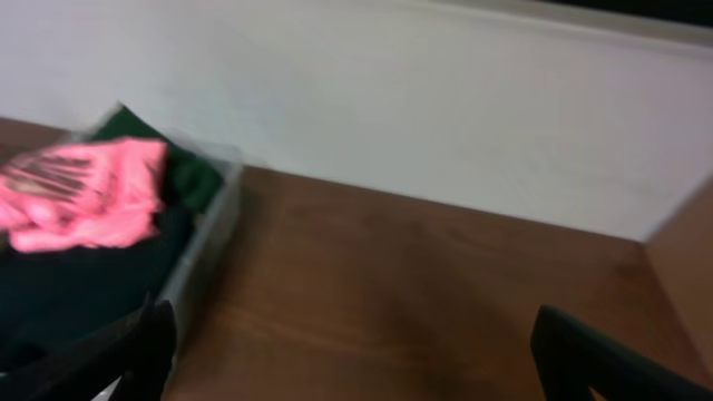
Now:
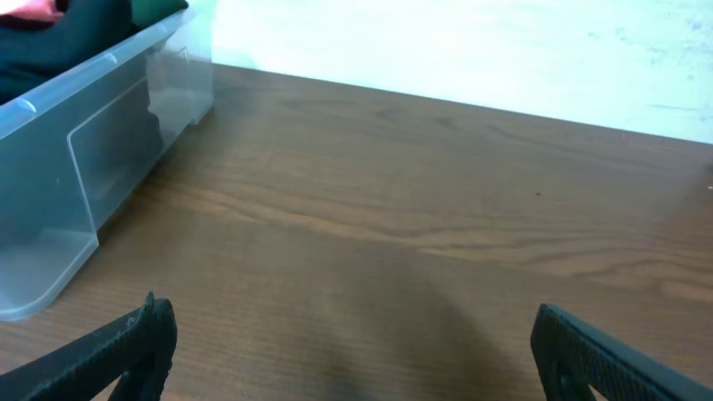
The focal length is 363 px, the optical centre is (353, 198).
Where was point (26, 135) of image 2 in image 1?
hidden
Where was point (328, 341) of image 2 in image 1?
out of view
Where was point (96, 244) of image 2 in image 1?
[174, 361]
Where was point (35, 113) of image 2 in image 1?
hidden
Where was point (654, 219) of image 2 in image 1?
hidden
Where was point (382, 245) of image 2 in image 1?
[355, 356]
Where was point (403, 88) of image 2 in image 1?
[386, 188]
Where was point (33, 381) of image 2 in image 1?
on the gripper
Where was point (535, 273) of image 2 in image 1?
[454, 377]
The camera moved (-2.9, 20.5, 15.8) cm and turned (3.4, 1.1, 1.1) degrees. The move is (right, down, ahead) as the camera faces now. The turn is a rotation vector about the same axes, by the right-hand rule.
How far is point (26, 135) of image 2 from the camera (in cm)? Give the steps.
Same point in image 1: hidden, so can't triangulate
Depth ≈ 20.4 cm
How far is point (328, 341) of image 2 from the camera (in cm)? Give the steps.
Same point in image 1: out of view, so can't triangulate
Depth ≈ 25.2 cm
